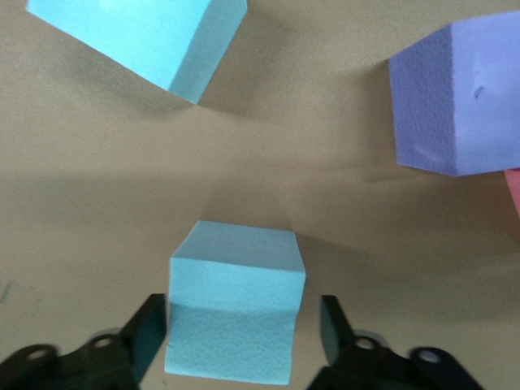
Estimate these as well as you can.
Query: Which one are the fingertips closer to: the blue block at (456, 80) or the blue cube at (237, 275)?
Result: The blue cube.
